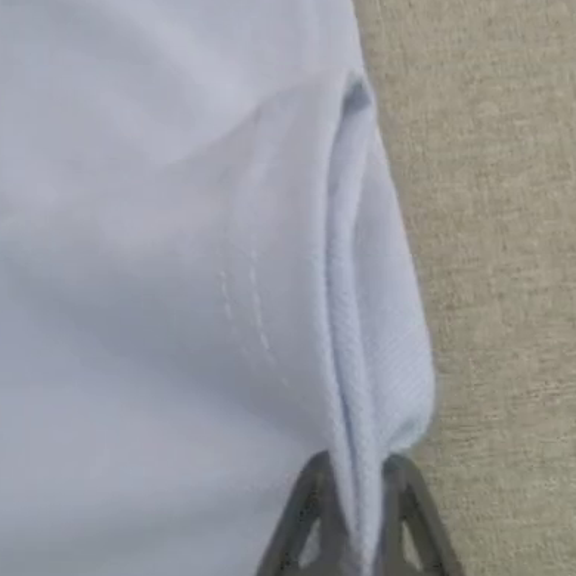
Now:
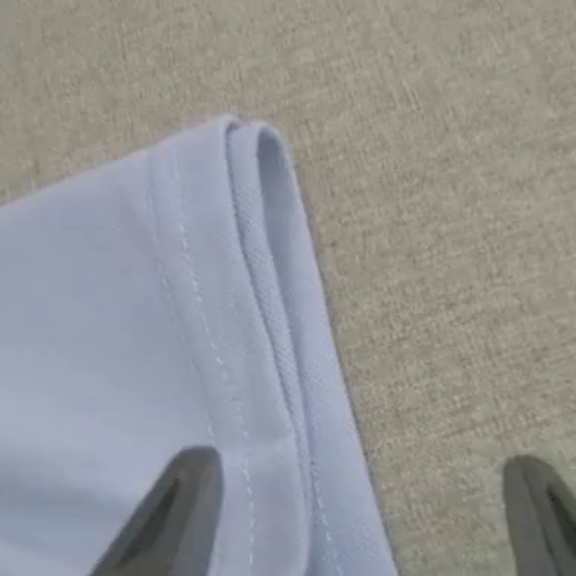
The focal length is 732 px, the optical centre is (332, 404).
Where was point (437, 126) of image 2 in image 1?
out of view
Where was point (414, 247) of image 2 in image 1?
out of view
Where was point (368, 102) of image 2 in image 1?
[550, 171]
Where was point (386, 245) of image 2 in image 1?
[554, 310]
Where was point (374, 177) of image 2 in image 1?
[550, 244]
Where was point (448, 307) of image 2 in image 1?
out of view
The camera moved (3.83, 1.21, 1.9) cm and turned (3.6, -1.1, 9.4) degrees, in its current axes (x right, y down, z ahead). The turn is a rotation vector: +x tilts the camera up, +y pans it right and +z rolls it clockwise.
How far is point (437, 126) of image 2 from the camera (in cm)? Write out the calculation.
In image 1: out of view, so can't triangulate
Depth ≈ 14.9 cm
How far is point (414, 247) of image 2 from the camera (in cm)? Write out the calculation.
In image 1: out of view, so can't triangulate
Depth ≈ 14.1 cm
